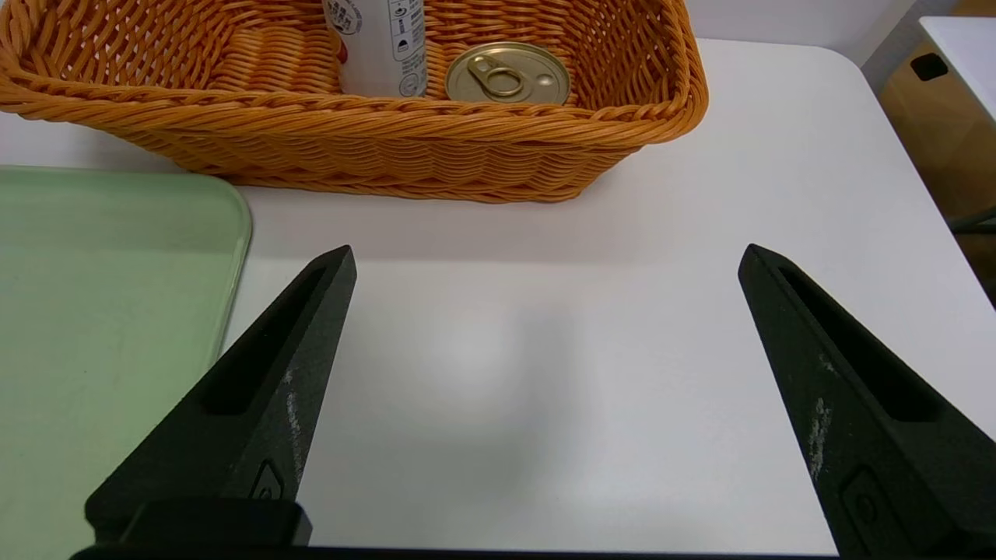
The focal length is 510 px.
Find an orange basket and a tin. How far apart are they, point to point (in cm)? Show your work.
Orange basket: at (198, 76), depth ≈ 29.9 cm
Tin: at (506, 72), depth ≈ 27.7 cm
Gap in the image plane ≈ 18.3 cm
Depth gap = 29.9 - 27.7 = 2.2 cm
Total distance = sqrt(gap in the image plane^2 + depth gap^2) = sqrt(18.3^2 + 2.2^2) = 18.4 cm
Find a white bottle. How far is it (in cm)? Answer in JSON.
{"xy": [378, 26], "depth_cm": 24.4}
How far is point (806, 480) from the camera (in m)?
0.23
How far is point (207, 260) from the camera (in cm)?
26.2
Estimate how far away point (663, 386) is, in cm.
24.9
